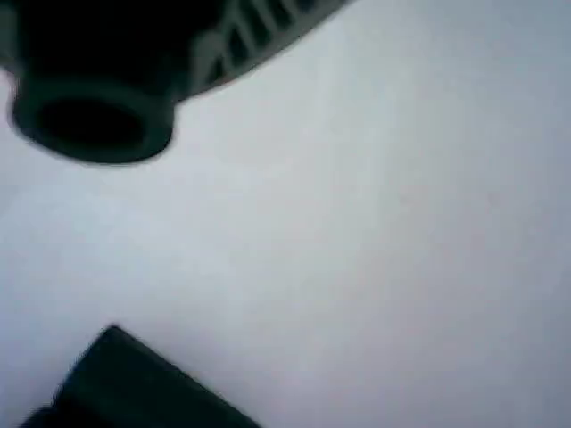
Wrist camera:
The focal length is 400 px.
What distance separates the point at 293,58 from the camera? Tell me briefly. The z-distance from the camera to the point at 293,58 is 18.4 centimetres.
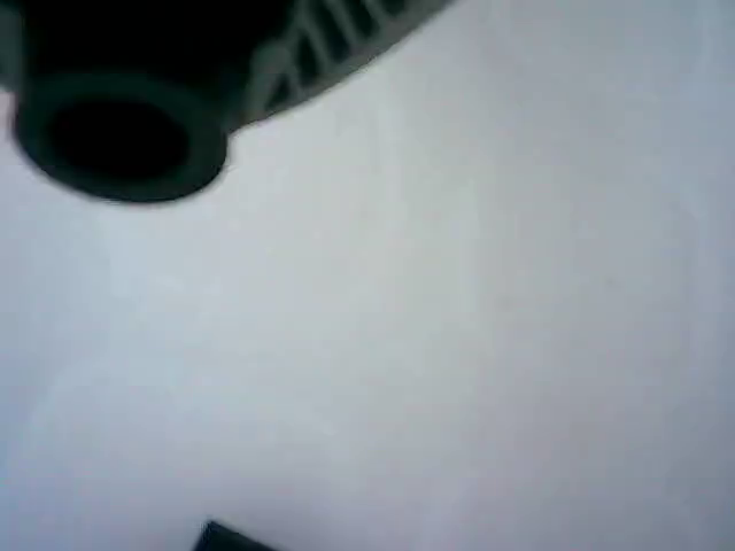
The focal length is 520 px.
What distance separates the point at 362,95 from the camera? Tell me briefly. The z-distance from the camera to the point at 362,95 is 19.3 centimetres.
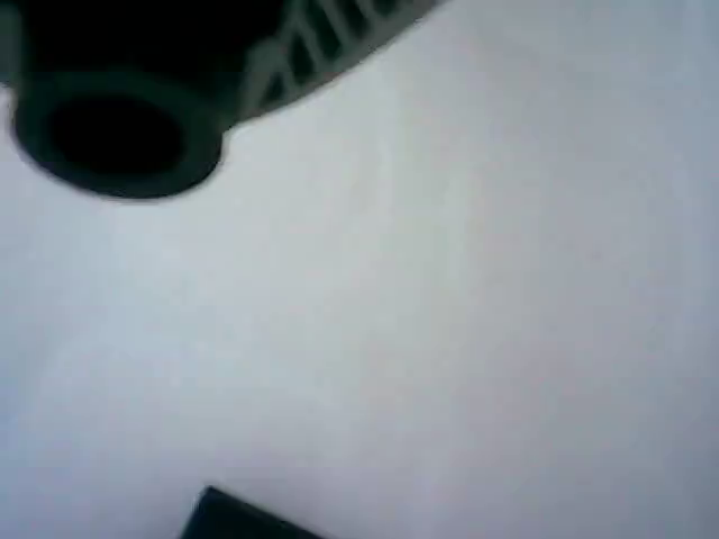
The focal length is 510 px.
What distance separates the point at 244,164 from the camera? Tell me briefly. The z-distance from the camera to the point at 244,164 is 20.3 centimetres.
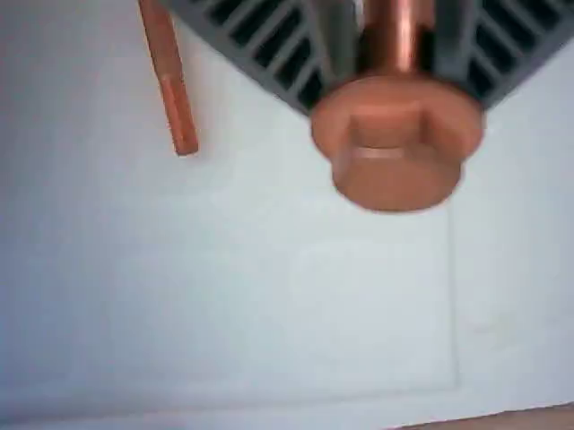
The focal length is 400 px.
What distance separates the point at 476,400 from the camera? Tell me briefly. The z-distance from the camera to the point at 476,400 is 29.4 centimetres.
